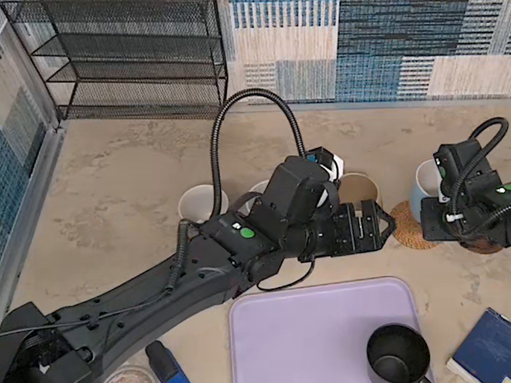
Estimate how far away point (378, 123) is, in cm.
119.8
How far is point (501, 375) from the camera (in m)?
0.848
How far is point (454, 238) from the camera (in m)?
0.831
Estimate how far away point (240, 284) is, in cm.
58.5
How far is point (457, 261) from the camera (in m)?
0.990
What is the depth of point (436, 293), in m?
0.946
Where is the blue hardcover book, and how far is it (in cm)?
(505, 365), 85.9 cm
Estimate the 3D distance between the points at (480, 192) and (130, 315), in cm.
42.8
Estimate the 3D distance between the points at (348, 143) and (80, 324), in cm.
78.0
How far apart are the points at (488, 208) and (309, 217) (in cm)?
21.6
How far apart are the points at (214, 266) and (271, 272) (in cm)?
9.0
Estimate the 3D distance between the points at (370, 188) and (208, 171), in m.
0.373
